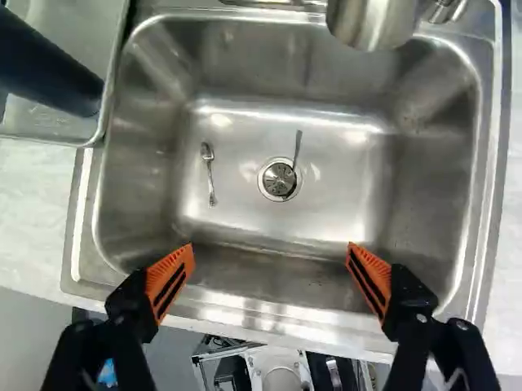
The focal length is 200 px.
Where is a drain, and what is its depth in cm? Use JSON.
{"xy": [278, 181], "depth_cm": 48.2}
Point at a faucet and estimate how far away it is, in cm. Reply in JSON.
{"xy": [369, 24], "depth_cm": 10.0}
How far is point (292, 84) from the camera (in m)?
0.405
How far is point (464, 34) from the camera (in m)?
0.263
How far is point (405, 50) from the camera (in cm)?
29.1
